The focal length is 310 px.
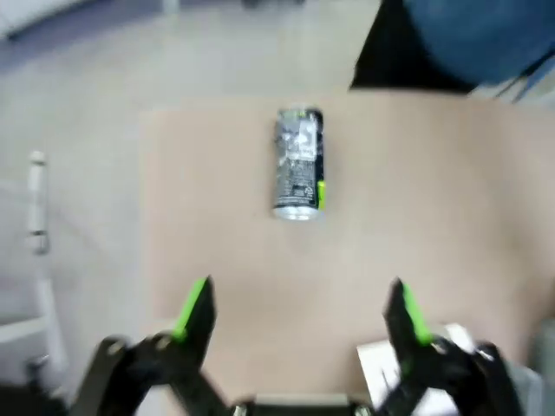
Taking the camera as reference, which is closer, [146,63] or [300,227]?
[300,227]

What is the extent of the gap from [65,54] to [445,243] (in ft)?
5.767

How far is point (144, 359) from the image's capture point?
91 millimetres

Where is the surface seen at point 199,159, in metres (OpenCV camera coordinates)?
(-0.100, -0.078, 0.358)

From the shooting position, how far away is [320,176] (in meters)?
0.319

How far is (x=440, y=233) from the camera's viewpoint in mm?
341

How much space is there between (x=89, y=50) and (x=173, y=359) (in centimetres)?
163.2

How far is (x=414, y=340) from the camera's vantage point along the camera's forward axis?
9.9cm

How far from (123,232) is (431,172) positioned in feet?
3.216

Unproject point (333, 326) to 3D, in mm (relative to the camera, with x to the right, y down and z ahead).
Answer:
(54, 110, 323)

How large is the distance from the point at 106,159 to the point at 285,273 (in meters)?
1.015

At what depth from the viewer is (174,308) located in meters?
0.322

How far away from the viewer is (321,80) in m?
1.102

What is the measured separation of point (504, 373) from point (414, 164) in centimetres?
32.1

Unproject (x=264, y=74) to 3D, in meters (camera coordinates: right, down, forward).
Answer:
(-0.076, -0.575, 1.103)

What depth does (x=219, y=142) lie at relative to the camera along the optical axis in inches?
14.22

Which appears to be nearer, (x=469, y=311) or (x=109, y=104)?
(x=469, y=311)

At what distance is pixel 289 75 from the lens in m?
1.103

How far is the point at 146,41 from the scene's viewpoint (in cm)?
113.5

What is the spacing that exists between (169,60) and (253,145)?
3.446 ft

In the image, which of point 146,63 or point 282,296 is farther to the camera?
point 146,63
